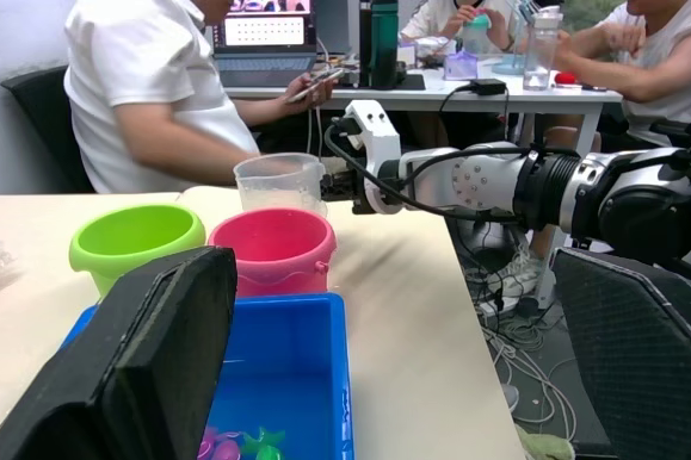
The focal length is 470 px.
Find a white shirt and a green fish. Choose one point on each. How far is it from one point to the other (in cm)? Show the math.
White shirt: pixel (137, 50), depth ≈ 75.6 cm
Green fish: pixel (267, 453), depth ≈ 28.6 cm
Offset in the image plane ≈ 57.7 cm
Depth offset = 75.6 - 28.6 = 47.0 cm
Straight-line distance = √(offset in the image plane² + depth offset²) = √(57.7² + 47.0²) = 74.4 cm
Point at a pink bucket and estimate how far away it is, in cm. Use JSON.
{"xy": [283, 247], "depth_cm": 42.2}
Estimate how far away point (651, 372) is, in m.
0.068
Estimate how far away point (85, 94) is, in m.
0.790
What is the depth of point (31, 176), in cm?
85.7
